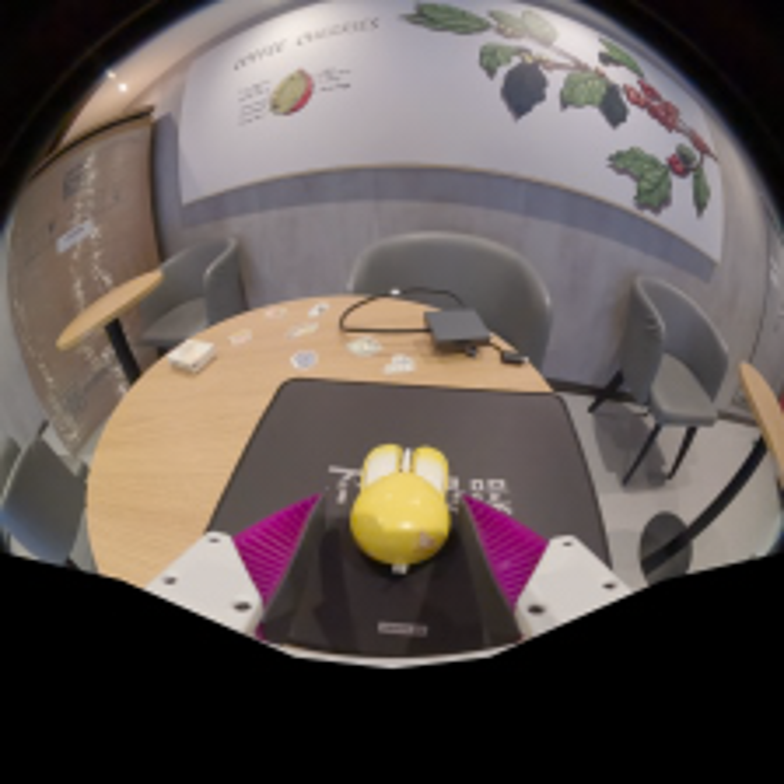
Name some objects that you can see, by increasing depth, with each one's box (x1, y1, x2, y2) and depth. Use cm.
1. yellow computer mouse: [350, 444, 452, 570], 16.5 cm
2. round wooden table: [88, 298, 553, 588], 23.7 cm
3. black desk mat: [210, 378, 612, 567], 24.1 cm
4. white small box: [168, 340, 217, 374], 34.3 cm
5. white sticker: [385, 354, 416, 374], 35.1 cm
6. white sticker: [290, 350, 318, 371], 35.8 cm
7. white sticker: [346, 336, 382, 357], 37.9 cm
8. gray chair: [346, 231, 553, 368], 96.1 cm
9. gray chair: [140, 238, 248, 354], 152.6 cm

